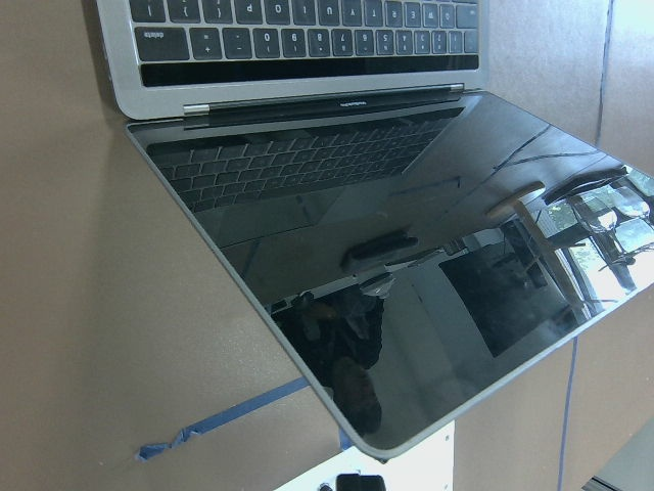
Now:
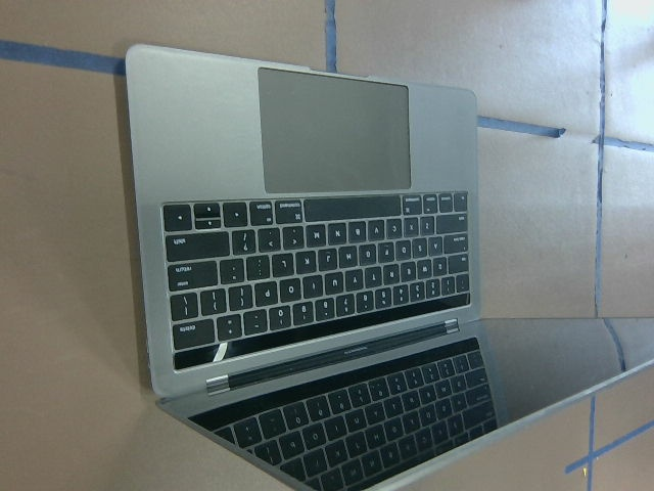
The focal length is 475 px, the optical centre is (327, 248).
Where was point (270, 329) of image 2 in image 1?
[255, 56]
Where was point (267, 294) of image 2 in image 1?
[249, 8]
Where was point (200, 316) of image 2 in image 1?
[169, 22]
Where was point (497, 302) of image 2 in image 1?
[504, 77]
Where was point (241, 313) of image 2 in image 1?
[219, 28]
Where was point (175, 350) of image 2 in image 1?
[140, 61]
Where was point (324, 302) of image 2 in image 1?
[318, 33]
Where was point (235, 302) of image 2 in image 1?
[211, 11]
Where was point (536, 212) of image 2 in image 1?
out of view
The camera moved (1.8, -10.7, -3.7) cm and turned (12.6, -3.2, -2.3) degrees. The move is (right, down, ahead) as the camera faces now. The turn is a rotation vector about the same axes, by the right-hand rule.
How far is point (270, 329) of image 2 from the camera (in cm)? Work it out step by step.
Same point in image 1: (255, 56)
Lens distortion: small
With the camera's turn undone = (255, 56) rotated by (-12.6, 3.2, 2.3) degrees = (291, 168)
Shift in y = 168 − 329 = -161 px
Pixels from centre = 168 − 248 = -80 px
Depth = (focal length × move down − pixels from centre × move ahead) ÷ shift = (475 × (-10.7) − (-80) × (-3.7)) ÷ (-161) = (-5082.5 − 296) ÷ (-161) = -5378.5 ÷ (-161) = 33.4 cm
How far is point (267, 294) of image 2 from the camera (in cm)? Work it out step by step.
Same point in image 1: (249, 8)
Lens distortion: small
With the camera's turn undone = (249, 8) rotated by (-12.6, 3.2, 2.3) degrees = (288, 127)
Shift in y = 127 − 294 = -167 px
Pixels from centre = 127 − 248 = -121 px
Depth = (focal length × move down − pixels from centre × move ahead) ÷ shift = (475 × (-10.7) − (-121) × (-3.7)) ÷ (-167) = (-5082.5 − 447.7) ÷ (-167) = -5530.2 ÷ (-167) = 33.1 cm
